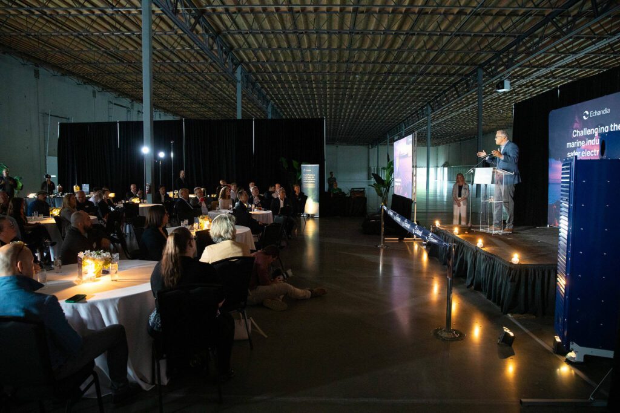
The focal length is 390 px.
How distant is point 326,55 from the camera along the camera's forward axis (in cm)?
1198

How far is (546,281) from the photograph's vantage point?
4.08 m

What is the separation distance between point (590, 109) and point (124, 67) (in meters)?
13.1

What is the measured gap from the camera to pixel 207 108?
20906 mm

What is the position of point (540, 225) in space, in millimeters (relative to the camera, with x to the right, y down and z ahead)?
(4909, 412, 8266)

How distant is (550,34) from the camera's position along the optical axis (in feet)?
29.7

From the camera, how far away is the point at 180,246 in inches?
99.0

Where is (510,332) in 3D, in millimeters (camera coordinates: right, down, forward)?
(1762, 1105, 3414)

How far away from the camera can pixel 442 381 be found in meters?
2.78

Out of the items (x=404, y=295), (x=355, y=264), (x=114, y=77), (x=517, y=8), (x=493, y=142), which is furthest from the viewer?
(x=493, y=142)

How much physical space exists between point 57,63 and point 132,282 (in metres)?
12.7

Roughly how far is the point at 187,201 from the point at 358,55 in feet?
24.8

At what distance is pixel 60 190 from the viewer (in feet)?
36.3

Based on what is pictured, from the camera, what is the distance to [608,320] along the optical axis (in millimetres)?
2961

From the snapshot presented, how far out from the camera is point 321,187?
45.5 ft

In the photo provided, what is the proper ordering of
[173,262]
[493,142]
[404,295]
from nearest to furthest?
[173,262] < [404,295] < [493,142]

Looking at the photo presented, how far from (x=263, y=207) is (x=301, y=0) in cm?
494

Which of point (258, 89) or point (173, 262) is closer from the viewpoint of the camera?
point (173, 262)

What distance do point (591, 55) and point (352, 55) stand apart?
683 centimetres

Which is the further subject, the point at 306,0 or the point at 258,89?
the point at 258,89

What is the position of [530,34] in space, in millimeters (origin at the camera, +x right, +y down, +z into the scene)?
(5345, -4176, 9445)

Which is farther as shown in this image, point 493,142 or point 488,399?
point 493,142

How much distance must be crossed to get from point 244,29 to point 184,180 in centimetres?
634
